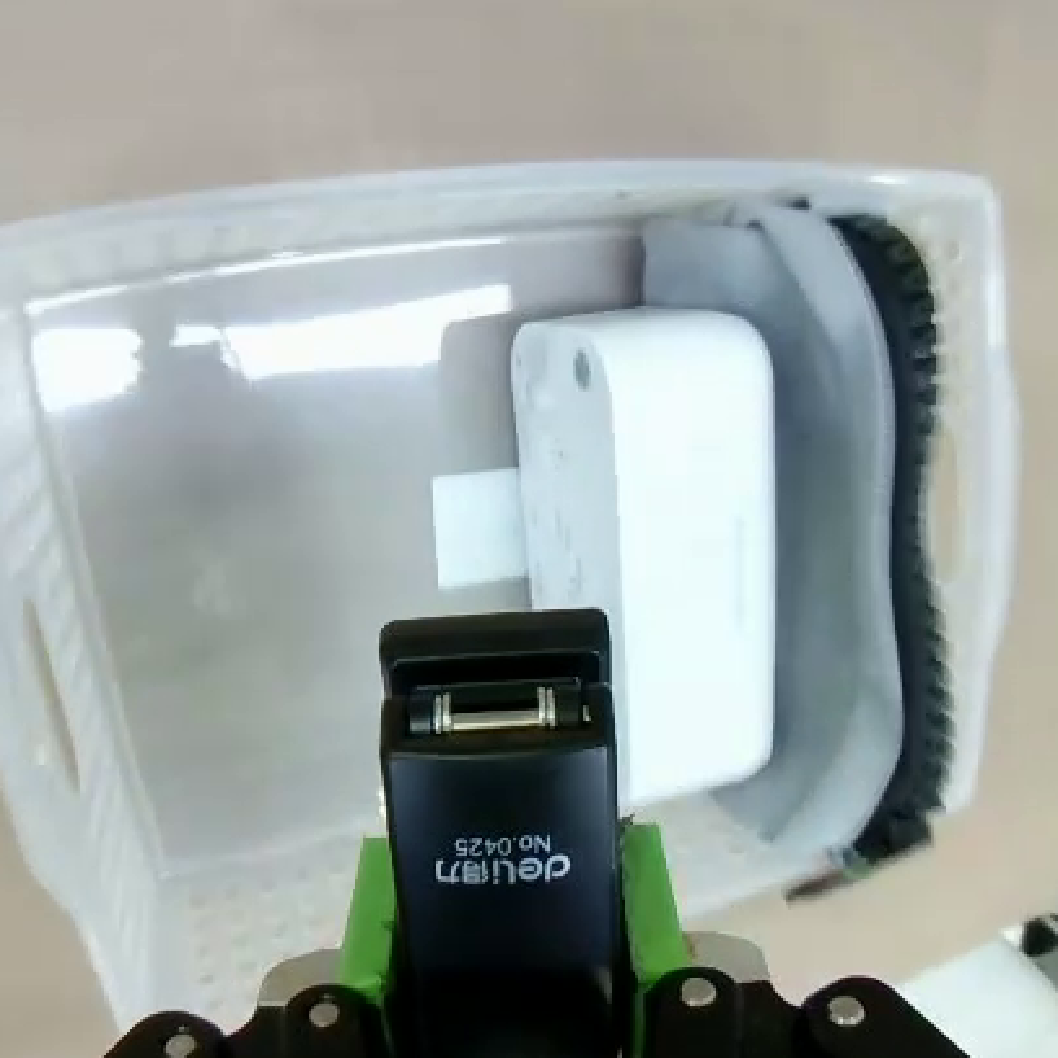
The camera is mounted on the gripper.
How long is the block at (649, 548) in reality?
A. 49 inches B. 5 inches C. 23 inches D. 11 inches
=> B.
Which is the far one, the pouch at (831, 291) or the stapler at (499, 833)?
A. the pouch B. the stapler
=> A.
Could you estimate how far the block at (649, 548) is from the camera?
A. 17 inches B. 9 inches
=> B.
